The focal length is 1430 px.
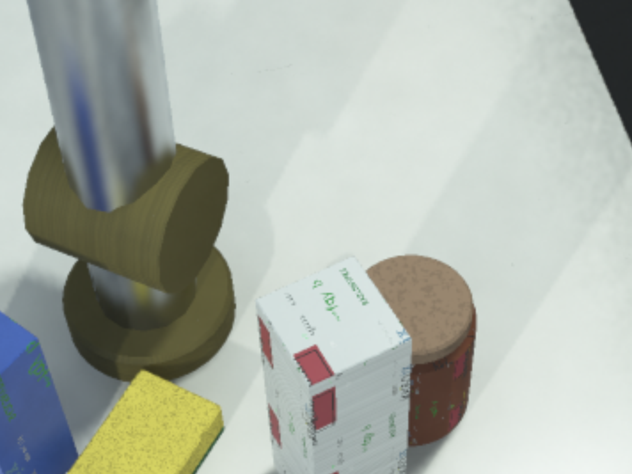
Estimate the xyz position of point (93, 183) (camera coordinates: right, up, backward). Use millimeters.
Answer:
(-147, 35, -938)

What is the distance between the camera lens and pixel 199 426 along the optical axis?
1.02 meters

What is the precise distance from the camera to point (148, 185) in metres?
0.95

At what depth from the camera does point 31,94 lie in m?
1.27

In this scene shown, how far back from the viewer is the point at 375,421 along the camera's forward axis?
901mm

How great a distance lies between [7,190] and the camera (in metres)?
1.20

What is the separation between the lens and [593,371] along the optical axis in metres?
1.08

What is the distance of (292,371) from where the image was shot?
0.85m

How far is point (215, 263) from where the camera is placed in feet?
3.62

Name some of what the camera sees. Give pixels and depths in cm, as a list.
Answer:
- sponge [144,455]: 100.6 cm
- box [336,396]: 85.3 cm
